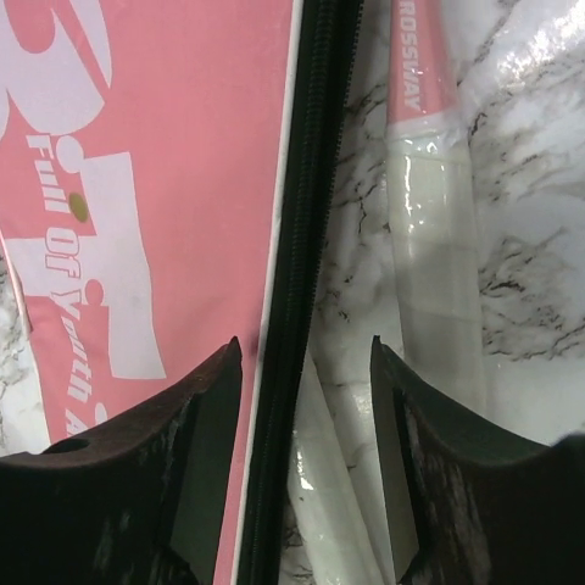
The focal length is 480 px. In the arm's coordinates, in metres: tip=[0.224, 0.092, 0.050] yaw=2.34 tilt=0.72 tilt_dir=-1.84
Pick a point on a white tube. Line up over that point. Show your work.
White tube: pixel (323, 499)
Where the gripper would land: (349, 322)
Offset right in the picture ~ -0.004 m
Offset up in the picture ~ -0.067 m
Picture right, in the arm's axes = (cos(yaw), sin(yaw)) = (cos(2.34), sin(2.34)) = (-0.696, 0.718)
Picture up, in the arm's axes = (-sin(yaw), cos(yaw)) = (-0.718, -0.696)
Move = offset right * picture right + offset up * picture up = -0.004 * (-0.696, 0.718) + (-0.067) * (-0.718, -0.696) = (0.051, 0.044) m
New position = tip + move = (0.224, 0.092) + (0.051, 0.044) = (0.275, 0.136) m
Length of the move = sqrt(0.051**2 + 0.044**2) = 0.067 m
Lined up to begin with (within 0.02 m)? 0.067 >= 0.02, so no
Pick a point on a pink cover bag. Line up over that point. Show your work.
Pink cover bag: pixel (149, 137)
Where the gripper would land: (349, 322)
Offset right in the picture ~ -0.056 m
Offset up in the picture ~ 0.068 m
Picture right, in the arm's axes = (cos(yaw), sin(yaw)) = (cos(2.34), sin(2.34)) = (-0.696, 0.718)
Picture up, in the arm's axes = (-sin(yaw), cos(yaw)) = (-0.718, -0.696)
Move = offset right * picture right + offset up * picture up = -0.056 * (-0.696, 0.718) + 0.068 * (-0.718, -0.696) = (-0.010, -0.088) m
New position = tip + move = (0.224, 0.092) + (-0.010, -0.088) = (0.214, 0.004) m
Length of the move = sqrt((-0.010)**2 + (-0.088)**2) = 0.089 m
Lined up to begin with (within 0.02 m)? 0.089 >= 0.02, so no
